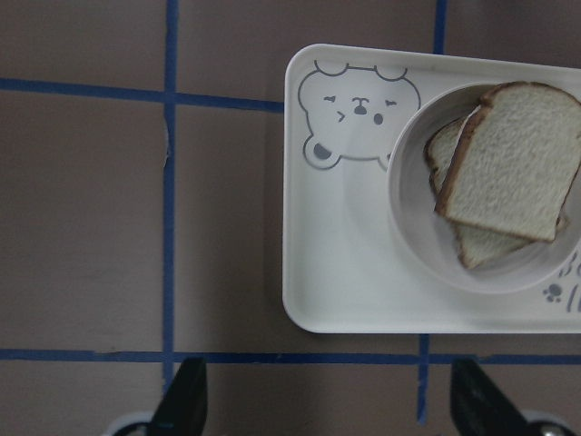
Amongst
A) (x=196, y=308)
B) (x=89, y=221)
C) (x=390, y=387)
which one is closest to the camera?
(x=89, y=221)

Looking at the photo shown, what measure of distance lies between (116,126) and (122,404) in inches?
9.18

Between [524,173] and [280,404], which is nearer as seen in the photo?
[524,173]

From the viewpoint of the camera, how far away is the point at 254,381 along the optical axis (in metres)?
0.37

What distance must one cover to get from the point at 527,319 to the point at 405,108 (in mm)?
239

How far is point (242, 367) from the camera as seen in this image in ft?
1.22

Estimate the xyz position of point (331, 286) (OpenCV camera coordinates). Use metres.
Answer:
(0.029, 0.059, 0.372)

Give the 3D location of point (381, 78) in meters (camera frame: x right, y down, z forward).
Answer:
(0.073, -0.123, 0.370)

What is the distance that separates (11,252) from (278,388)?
24.7cm

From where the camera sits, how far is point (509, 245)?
0.38 m

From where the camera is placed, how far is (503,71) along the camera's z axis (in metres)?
0.39

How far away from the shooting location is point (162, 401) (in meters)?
0.12

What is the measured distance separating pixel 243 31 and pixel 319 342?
27.9cm

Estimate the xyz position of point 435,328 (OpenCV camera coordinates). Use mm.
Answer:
(128, 102, 395)

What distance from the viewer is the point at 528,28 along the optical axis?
1.301 ft

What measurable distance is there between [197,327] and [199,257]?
61 mm

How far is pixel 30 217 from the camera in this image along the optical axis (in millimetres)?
334

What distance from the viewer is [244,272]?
368mm

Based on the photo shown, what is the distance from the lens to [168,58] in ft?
1.14

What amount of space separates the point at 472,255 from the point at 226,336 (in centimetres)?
23.4

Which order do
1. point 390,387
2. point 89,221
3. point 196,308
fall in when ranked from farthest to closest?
point 390,387 > point 196,308 > point 89,221

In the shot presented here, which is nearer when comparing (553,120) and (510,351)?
(553,120)

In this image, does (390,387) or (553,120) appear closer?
(553,120)
